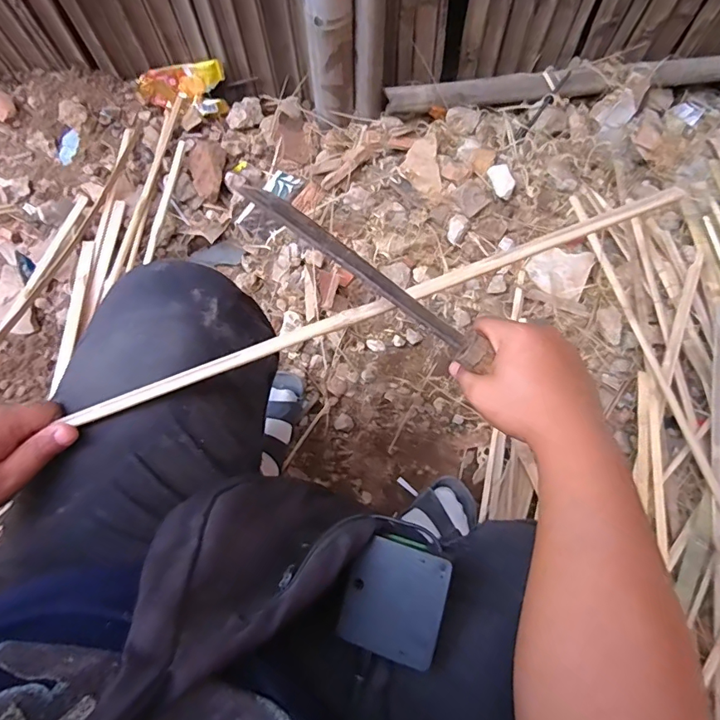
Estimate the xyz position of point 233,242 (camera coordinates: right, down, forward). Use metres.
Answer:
(-0.236, -0.219, 0.873)

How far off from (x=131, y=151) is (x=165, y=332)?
2.047ft

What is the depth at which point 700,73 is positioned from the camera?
902mm

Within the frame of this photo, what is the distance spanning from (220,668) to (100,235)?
2.559 feet

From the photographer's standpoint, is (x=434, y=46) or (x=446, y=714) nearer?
(x=446, y=714)

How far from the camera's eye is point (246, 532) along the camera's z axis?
0.349 meters

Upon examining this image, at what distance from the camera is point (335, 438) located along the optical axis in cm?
79.5

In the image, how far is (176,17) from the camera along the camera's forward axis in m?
0.787

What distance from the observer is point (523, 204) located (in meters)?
0.867

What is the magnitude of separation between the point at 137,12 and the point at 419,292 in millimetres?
765

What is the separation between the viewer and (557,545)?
30.2 cm

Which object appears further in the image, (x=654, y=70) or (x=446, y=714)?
(x=654, y=70)

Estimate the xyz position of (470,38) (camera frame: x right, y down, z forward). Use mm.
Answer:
(194, -563, 820)

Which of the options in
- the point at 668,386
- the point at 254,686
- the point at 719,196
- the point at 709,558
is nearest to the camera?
the point at 254,686

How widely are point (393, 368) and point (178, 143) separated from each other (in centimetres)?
56.4

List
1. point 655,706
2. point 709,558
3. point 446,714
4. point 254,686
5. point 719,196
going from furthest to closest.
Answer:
point 719,196 > point 709,558 > point 446,714 > point 254,686 > point 655,706

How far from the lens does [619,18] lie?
0.819 m

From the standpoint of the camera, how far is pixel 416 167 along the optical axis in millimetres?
842

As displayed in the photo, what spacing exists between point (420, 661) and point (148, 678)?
18.4 cm

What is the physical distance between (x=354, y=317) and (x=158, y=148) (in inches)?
26.76

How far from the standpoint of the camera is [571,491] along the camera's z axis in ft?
1.005

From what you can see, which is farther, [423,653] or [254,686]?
[423,653]

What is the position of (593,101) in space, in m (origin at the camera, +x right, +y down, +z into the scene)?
(0.455, -0.503, 0.911)
